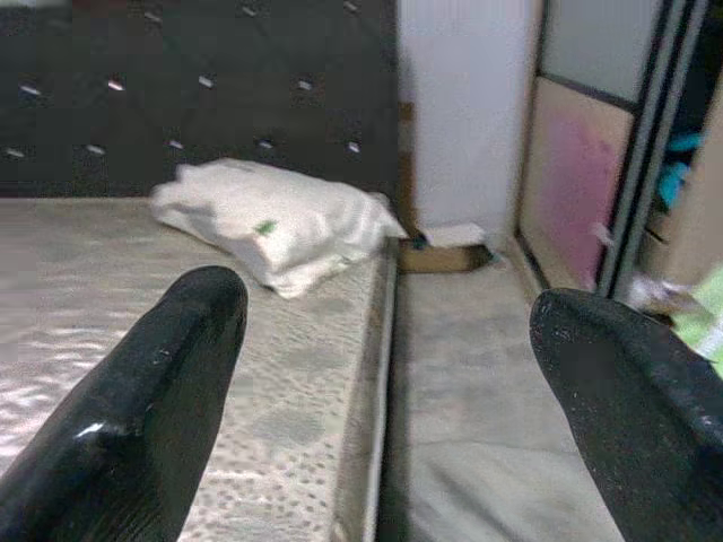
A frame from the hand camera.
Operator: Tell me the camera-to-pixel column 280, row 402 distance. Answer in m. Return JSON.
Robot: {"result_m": 0.627}
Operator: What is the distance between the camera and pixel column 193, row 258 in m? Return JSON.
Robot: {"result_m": 1.063}
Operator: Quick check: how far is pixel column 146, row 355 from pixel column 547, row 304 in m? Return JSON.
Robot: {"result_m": 0.078}
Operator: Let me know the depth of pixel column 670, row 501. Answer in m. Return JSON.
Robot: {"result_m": 0.063}
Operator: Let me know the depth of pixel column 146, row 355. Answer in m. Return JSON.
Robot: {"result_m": 0.066}
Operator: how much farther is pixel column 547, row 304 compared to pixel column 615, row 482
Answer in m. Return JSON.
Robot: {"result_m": 0.023}
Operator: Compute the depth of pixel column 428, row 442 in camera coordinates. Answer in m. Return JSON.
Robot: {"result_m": 1.049}
